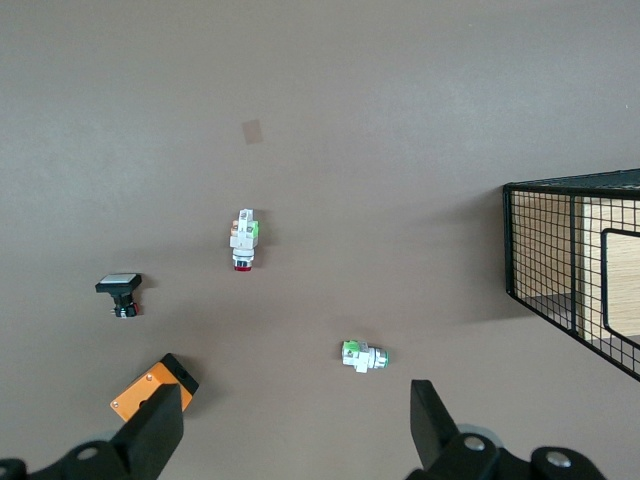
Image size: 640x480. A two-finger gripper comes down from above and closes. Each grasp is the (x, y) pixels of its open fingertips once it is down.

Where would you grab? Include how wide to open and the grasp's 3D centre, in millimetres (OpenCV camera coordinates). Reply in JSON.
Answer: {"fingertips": [[228, 238], [266, 239]], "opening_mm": 53, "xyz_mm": [-104, -8, 534]}

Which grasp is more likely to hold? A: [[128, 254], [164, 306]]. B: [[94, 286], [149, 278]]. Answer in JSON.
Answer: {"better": "B", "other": "slips"}

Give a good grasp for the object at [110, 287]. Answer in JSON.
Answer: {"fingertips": [[105, 268], [141, 320]]}

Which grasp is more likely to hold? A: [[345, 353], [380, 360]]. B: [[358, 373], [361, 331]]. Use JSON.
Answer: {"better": "B", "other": "too_narrow"}

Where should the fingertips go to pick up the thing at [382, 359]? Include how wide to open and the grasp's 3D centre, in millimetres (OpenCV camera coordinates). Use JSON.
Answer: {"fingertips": [[356, 376], [372, 329]], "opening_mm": 76, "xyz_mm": [59, 158, 561]}

